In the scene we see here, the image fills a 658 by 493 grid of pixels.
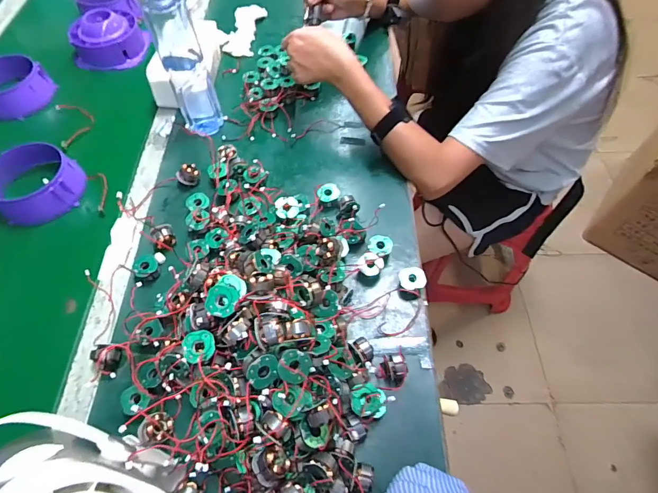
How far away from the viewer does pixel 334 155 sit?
635mm

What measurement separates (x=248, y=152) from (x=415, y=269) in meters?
0.34

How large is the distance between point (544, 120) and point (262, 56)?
20.37 inches

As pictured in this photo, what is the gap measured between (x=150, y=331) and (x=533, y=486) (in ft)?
3.48

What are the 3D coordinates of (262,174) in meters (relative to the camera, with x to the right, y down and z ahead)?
(-0.102, -0.110, 0.589)

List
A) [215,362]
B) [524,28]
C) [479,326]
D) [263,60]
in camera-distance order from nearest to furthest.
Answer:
[215,362], [524,28], [263,60], [479,326]

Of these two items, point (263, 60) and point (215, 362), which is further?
point (263, 60)

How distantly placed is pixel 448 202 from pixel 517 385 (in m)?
0.64

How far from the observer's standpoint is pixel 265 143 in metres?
0.65

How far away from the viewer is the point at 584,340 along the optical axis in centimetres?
127.0

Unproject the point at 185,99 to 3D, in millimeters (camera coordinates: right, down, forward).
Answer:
(-227, -232, 608)

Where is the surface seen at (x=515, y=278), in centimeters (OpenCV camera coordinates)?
(55.7, 9.6, 115.4)

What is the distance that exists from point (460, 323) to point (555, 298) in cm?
37.0

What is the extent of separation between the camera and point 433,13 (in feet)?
2.02

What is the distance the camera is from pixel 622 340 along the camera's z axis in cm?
120.1

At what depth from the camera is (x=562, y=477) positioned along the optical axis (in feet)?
3.26

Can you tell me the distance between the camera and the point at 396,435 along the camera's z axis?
41.7 cm

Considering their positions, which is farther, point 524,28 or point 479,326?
point 479,326

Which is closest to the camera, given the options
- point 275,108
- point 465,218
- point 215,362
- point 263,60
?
point 215,362

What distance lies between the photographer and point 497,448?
1031 millimetres

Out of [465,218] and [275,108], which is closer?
[275,108]

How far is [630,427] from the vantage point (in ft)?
3.51

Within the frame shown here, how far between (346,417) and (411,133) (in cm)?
39.3
